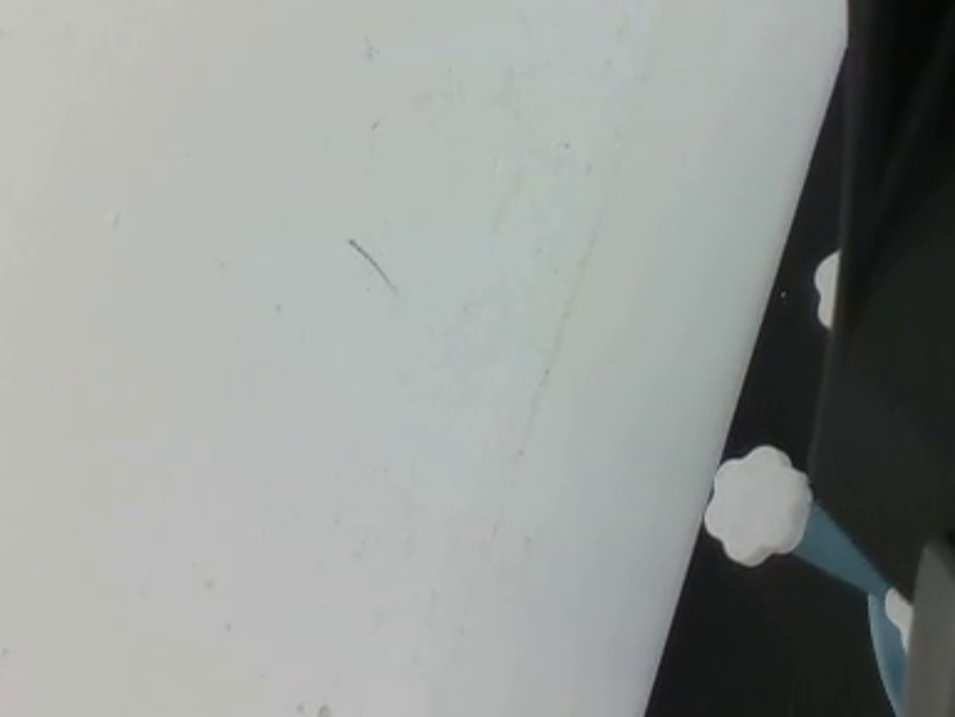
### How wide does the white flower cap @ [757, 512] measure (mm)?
29

